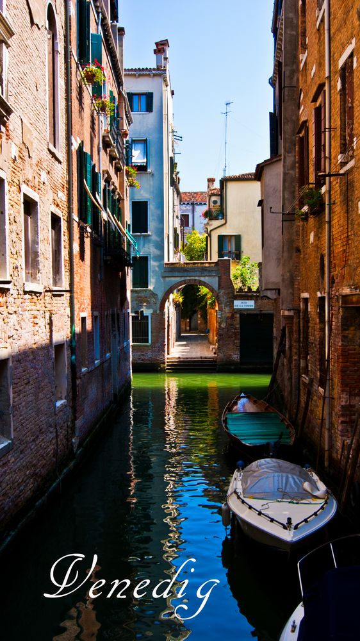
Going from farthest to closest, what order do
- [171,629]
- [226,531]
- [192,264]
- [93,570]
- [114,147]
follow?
[192,264]
[114,147]
[226,531]
[93,570]
[171,629]

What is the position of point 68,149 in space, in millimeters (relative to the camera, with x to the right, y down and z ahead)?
(-1933, -2952, 10984)

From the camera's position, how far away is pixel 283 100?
14094 mm

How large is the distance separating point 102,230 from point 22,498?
9.31 metres

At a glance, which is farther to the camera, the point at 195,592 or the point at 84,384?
the point at 84,384

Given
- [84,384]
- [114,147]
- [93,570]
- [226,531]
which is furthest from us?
[114,147]

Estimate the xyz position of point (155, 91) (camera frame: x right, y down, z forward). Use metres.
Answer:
(-1.11, -10.53, 29.28)

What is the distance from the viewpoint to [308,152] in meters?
12.1

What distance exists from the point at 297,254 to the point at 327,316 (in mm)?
4207

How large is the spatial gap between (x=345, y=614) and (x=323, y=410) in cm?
574

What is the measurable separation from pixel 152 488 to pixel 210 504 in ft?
3.98

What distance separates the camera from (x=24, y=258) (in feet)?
27.3

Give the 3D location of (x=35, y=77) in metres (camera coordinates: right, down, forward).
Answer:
(-1.97, -3.30, 8.66)

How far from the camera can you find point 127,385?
73.3 ft

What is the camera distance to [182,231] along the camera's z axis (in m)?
53.7

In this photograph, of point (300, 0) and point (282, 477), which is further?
point (300, 0)

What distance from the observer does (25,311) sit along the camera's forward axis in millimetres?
7867

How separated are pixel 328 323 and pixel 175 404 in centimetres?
1064

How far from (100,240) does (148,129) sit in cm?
1556

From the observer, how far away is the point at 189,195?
5941 centimetres

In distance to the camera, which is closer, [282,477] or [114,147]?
[282,477]

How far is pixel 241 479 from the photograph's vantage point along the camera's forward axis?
8539 millimetres

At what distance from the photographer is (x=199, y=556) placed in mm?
7500
